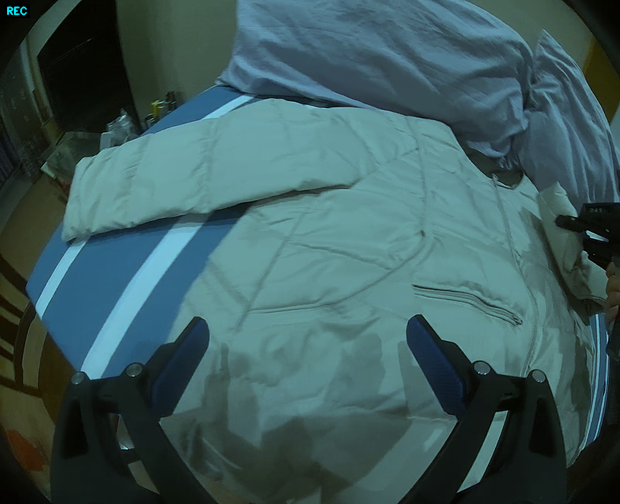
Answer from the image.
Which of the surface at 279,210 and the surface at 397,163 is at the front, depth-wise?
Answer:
The surface at 279,210
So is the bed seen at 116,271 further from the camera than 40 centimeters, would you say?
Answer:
No
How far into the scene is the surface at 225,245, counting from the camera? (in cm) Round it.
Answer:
About 18 centimeters
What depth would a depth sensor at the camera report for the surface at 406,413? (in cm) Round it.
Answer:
About 12 centimeters
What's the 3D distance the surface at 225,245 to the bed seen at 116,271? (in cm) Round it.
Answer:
About 13 centimeters
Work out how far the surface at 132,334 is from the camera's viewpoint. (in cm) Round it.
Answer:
About 16 centimeters
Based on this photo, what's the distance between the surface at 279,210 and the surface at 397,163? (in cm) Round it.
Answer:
About 16 centimeters
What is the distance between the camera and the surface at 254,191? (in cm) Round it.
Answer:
About 21 centimeters
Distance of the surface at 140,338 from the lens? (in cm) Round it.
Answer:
About 16 centimeters
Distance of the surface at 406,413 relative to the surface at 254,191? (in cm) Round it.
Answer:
About 21 centimeters
